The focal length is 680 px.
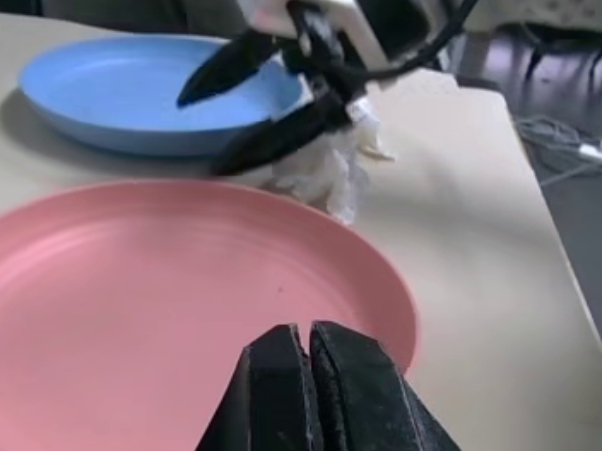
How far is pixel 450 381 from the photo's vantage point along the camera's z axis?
0.917ft

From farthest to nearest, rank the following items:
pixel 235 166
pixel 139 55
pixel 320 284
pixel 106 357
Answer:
1. pixel 139 55
2. pixel 235 166
3. pixel 320 284
4. pixel 106 357

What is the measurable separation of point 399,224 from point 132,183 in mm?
148

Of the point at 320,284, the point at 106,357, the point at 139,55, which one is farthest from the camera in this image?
the point at 139,55

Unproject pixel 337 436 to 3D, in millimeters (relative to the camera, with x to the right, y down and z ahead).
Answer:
(4, 21, 67)

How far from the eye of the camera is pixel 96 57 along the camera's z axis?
1.829 ft

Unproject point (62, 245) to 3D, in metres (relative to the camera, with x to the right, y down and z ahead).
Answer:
(-0.113, 0.009, 0.313)

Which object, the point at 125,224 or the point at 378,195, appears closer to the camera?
the point at 125,224

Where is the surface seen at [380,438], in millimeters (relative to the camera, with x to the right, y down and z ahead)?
(8, 21, 67)

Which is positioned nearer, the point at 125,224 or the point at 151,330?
the point at 151,330

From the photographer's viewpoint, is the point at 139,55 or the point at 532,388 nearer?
the point at 532,388

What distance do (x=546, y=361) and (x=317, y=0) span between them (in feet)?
0.629

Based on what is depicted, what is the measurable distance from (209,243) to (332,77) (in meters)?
0.101

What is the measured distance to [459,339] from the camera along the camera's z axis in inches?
11.95

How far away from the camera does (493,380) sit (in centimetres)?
28.5

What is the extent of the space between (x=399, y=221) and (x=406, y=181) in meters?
0.054

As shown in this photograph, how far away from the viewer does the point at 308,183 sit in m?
0.391

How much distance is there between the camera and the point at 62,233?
0.317m

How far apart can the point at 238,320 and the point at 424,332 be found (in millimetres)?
84

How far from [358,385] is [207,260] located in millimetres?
254

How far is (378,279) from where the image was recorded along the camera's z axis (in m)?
0.295

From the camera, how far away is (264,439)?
0.214 ft

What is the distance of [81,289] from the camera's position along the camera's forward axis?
0.290m
